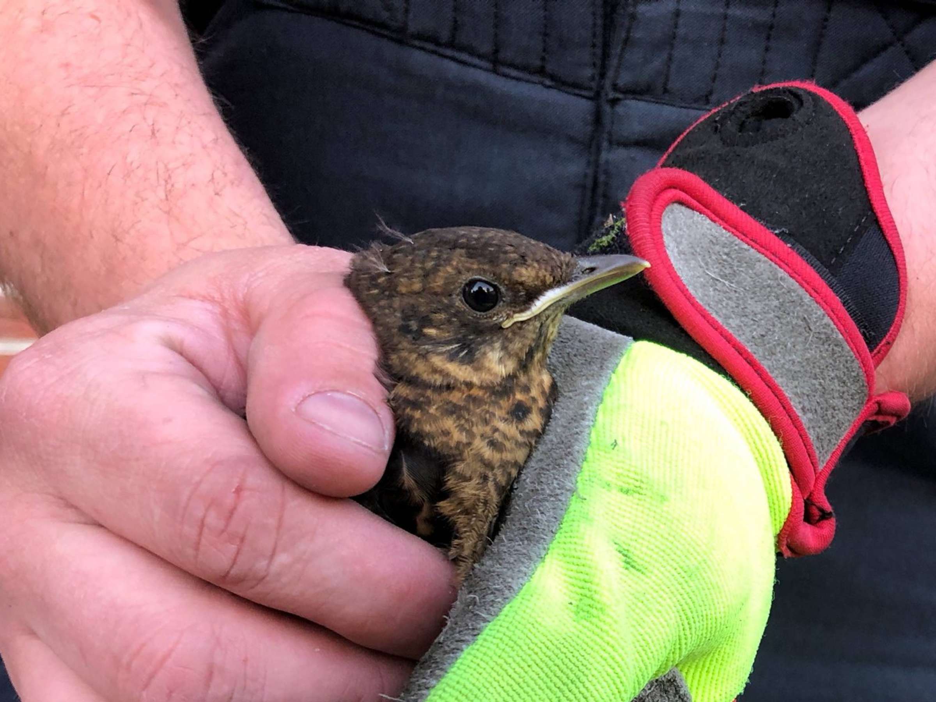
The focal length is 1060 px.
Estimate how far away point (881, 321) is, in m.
0.200
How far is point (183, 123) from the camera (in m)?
0.235
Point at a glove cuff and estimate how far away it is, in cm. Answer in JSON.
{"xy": [780, 274], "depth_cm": 18.9}
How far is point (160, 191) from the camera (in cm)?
22.4
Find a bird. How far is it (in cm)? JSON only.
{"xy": [465, 370], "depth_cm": 18.3}
